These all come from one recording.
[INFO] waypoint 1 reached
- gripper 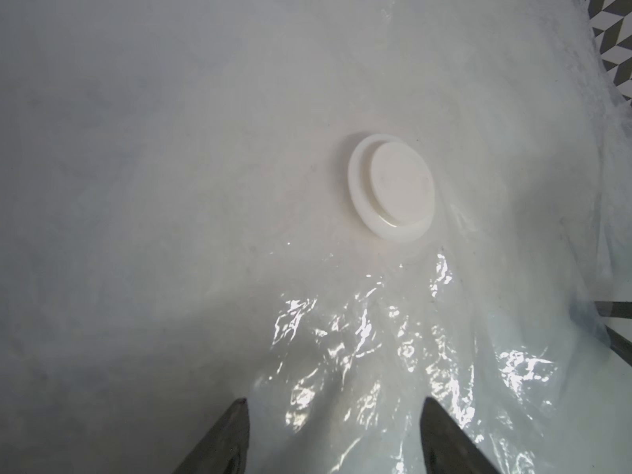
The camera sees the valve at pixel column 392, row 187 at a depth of 0.142 metres.
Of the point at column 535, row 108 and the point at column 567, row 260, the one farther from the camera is the point at column 535, row 108.
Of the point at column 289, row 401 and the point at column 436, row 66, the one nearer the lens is the point at column 289, row 401.
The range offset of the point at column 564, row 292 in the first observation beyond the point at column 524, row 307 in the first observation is 0.029 metres.
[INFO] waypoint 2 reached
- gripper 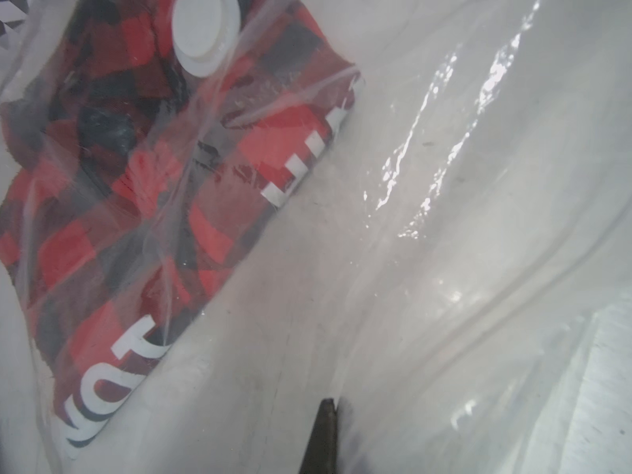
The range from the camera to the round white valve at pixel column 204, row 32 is 0.165 metres.
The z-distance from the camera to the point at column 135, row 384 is 0.164 metres.
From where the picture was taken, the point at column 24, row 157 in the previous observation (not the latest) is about 0.083 metres away.
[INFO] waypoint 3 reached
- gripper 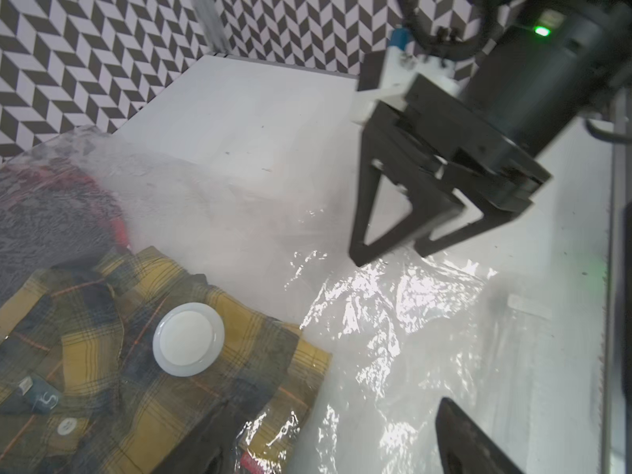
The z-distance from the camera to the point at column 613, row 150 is 0.301 metres.
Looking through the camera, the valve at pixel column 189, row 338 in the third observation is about 0.222 metres away.
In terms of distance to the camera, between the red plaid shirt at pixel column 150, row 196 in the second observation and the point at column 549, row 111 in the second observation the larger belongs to the red plaid shirt at pixel column 150, row 196 in the second observation.
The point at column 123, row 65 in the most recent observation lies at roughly 0.463 metres from the camera.
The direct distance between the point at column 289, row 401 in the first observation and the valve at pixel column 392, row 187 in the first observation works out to 0.108 metres.
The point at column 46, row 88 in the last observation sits 0.391 metres from the camera.
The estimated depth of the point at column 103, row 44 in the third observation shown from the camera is 0.432 metres.
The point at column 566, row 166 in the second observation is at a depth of 0.120 metres.
